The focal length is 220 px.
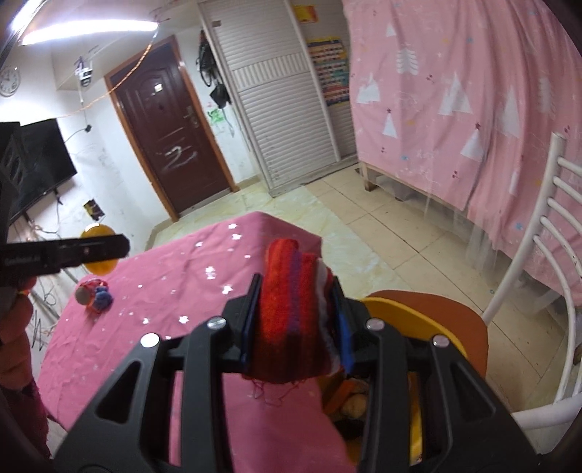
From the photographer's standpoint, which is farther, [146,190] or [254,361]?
[146,190]

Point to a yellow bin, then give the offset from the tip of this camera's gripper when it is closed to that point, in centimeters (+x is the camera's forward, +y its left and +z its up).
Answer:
(418, 320), offset (11.6, -16.1, -8.4)

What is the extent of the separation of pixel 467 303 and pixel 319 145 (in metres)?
1.77

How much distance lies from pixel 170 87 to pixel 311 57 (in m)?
1.50

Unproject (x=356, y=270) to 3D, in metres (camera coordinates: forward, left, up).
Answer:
(1.155, -0.329, -0.217)

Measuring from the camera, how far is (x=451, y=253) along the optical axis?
1002 millimetres

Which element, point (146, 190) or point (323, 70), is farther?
point (146, 190)

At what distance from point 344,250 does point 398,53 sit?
119.8cm

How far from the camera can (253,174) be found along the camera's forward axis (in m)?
2.56

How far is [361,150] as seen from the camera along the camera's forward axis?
4.922 ft

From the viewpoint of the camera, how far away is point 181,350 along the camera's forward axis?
0.215ft

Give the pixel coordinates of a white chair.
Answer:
(563, 283)

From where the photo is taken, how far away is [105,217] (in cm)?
147.1

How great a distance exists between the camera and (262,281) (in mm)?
108

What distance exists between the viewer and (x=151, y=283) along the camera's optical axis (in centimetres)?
29.0

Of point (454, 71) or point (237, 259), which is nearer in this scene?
point (237, 259)

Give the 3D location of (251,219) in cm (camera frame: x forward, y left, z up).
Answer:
(34.1, 6.7, 1.5)

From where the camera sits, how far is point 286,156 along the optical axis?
1948 mm

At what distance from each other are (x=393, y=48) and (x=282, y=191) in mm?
1559
